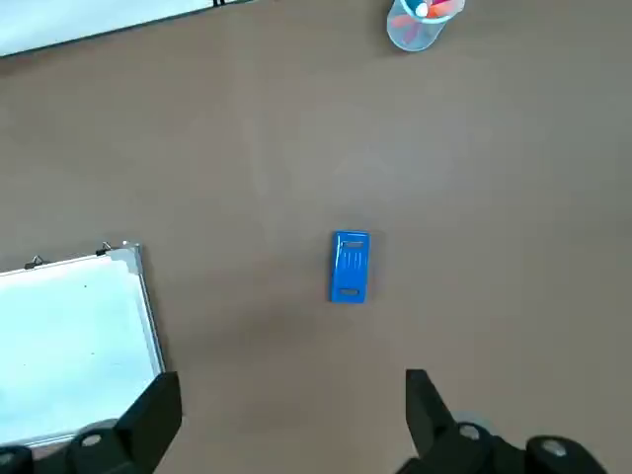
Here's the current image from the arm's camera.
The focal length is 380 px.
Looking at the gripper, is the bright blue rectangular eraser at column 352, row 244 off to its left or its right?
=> right
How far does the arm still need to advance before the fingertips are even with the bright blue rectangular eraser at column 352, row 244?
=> 41.4 centimeters
